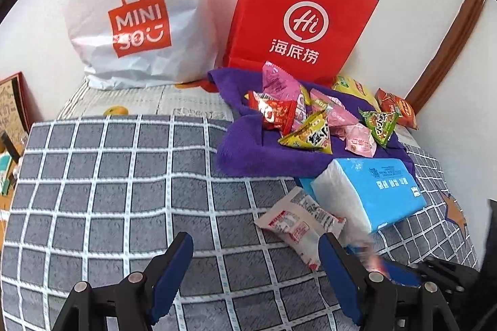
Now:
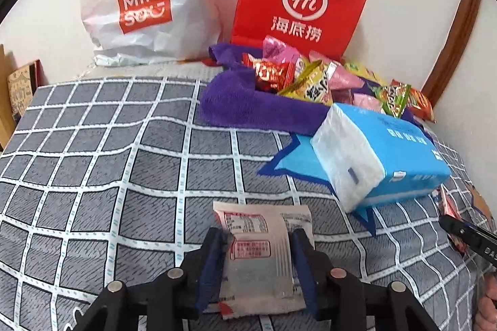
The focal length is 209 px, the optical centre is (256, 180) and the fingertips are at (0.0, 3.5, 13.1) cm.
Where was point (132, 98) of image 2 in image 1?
[144, 145]
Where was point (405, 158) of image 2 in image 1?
[388, 208]
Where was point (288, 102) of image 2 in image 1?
[295, 155]
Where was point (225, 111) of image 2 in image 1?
[242, 166]
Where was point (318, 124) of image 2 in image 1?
[319, 171]
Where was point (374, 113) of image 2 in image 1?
[366, 164]
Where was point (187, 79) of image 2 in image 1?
[194, 118]
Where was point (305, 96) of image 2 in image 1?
[307, 141]
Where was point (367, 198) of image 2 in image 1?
[356, 241]
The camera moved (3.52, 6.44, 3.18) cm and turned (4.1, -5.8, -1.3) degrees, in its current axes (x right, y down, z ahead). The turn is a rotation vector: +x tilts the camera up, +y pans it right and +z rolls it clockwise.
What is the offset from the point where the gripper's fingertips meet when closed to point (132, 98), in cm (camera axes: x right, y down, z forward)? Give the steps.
Same point in image 1: (144, 145)
Lens distortion: too large to triangulate
Depth ~ 19.0 cm
Right of the camera ~ -13.8 cm
Down from the camera ~ -9.2 cm
Offset = (right, down, depth) - fingertips = (-13.8, -9.2, 19.0) - (0.0, 3.5, 13.1) = (-13.8, -12.7, 5.9) cm
If I closed now, would that point be between the fingertips? no
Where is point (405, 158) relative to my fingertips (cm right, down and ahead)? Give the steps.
Same point in image 1: (388, 208)
Lens distortion: too large to triangulate
Depth ~ 13.7 cm
Right of the camera ~ 12.1 cm
Down from the camera ~ -1.8 cm
Offset = (right, down, depth) - fingertips = (12.1, -1.8, 13.7) - (0.0, 3.5, 13.1) = (12.1, -5.3, 0.6) cm
If I closed now, would that point be between the fingertips? no
